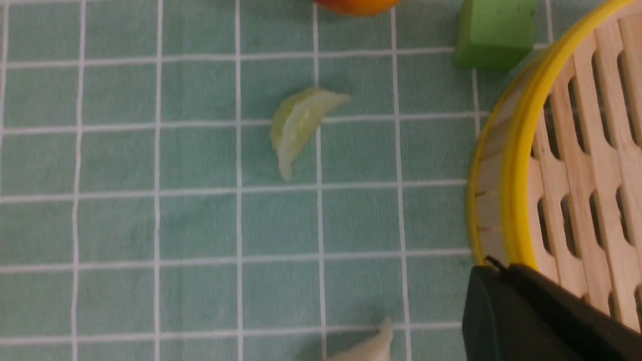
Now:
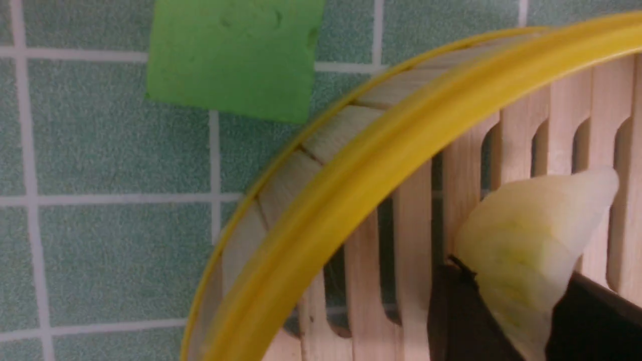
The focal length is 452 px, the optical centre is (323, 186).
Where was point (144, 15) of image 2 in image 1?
[443, 34]
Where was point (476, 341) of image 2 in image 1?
on the gripper
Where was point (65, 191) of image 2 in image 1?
[409, 111]
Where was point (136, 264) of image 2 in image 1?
[440, 148]
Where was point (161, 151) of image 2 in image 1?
[451, 92]
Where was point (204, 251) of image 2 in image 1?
[473, 142]
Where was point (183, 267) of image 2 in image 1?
[462, 150]
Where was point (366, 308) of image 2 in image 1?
[573, 146]
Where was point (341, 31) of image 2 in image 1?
[535, 33]
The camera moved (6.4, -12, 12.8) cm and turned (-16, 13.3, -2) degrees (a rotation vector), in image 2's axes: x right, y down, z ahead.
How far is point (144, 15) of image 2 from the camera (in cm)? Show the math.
In image 1: (443, 34)
Lens distortion: small
Corrected for the turn = (443, 34) rotated by (16, -13.3, 2) degrees = (352, -113)
Disparity in x = 352 − 144 = 208 px
Pixels from centre = 352 − 323 = 29 px
Depth = (focal length × move right − pixels from centre × move ahead) ÷ disparity = (452 × 6.4 − 29 × 12.8) ÷ 208 = (2892.8 − 371.2) ÷ 208 = 2521.6 ÷ 208 = 12.1 cm
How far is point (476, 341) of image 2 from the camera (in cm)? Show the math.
In image 1: it moves with the camera, so can't triangulate
Depth by eye ≈ 8.5 cm
